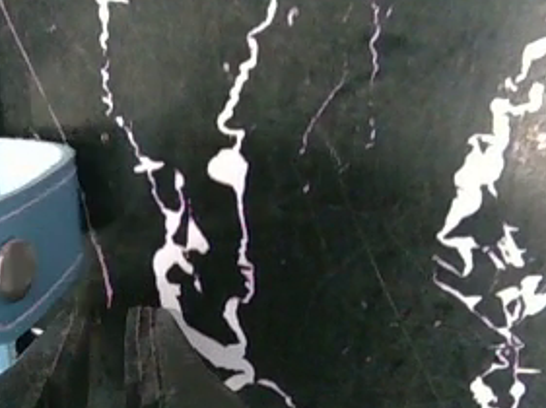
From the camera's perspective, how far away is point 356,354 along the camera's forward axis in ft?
0.468

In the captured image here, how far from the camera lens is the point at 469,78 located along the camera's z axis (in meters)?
0.122

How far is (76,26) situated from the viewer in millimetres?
131

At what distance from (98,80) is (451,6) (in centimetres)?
5.9

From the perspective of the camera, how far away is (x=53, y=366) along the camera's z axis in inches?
4.10

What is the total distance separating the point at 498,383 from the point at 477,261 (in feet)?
0.077

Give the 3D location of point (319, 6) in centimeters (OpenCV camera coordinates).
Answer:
(0.7, -3.0, 12.2)

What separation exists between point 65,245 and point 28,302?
0.013 m

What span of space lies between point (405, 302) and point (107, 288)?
56 millimetres

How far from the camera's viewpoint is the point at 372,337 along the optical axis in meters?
0.141

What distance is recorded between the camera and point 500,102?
0.122 meters

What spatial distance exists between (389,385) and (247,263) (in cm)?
3.4

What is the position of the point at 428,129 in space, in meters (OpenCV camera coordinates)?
(0.024, -0.012, 0.126)

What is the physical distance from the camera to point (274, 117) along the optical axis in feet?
0.427

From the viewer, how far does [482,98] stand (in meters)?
0.123

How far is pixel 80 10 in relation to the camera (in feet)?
0.426

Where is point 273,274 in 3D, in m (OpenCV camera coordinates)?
(0.000, 0.013, 0.140)

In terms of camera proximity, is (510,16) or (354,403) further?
(354,403)

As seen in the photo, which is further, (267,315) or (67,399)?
(267,315)

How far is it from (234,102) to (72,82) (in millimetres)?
30

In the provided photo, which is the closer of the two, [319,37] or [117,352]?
[319,37]
